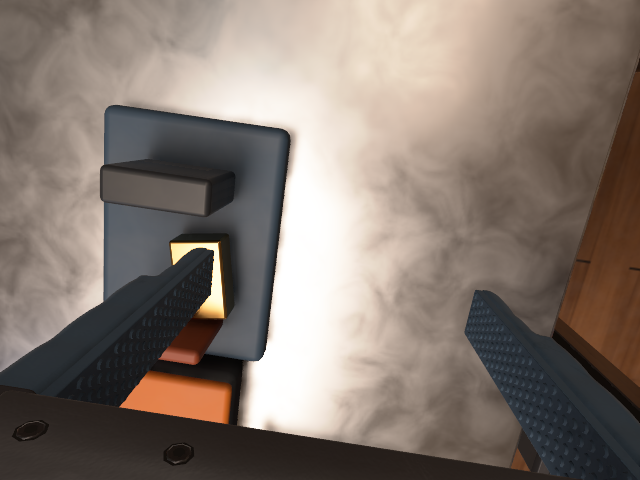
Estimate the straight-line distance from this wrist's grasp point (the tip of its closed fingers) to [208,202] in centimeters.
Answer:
16.4

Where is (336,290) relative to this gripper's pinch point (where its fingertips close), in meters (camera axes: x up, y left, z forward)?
(-0.029, -0.008, 0.247)

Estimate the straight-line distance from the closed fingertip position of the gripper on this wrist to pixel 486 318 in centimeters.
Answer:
6.8

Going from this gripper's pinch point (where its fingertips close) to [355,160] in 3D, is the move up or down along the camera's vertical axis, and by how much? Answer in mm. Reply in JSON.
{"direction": "up", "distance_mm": 106}

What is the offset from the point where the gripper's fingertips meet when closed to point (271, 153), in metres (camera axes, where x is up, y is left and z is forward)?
(0.107, 0.056, 0.184)

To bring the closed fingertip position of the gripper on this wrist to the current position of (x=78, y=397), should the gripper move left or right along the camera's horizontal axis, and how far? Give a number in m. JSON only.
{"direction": "left", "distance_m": 0.068}

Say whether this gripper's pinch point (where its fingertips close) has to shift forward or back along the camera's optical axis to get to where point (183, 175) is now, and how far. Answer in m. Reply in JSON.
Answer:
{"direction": "forward", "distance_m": 0.119}

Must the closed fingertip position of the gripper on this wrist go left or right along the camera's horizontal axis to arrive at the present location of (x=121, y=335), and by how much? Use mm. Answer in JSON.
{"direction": "left", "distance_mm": 67}

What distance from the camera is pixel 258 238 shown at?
41.3 centimetres

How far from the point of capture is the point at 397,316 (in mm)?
457

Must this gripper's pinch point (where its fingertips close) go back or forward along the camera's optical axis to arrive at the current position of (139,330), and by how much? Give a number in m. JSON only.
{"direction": "back", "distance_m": 0.078}

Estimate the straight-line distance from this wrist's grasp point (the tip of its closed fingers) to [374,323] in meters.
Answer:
0.268

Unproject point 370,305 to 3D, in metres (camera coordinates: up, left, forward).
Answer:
(-0.072, -0.056, 0.455)

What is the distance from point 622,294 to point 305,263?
1301 millimetres

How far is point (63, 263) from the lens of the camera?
46.5cm

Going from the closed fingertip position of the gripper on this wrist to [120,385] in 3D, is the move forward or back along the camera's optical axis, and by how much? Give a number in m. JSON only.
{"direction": "back", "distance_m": 0.086}

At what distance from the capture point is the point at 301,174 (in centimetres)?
42.4

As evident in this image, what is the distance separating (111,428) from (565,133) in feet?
1.468

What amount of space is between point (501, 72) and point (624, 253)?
1.185 m

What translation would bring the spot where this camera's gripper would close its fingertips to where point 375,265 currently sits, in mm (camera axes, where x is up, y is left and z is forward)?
(-2, -49, 237)
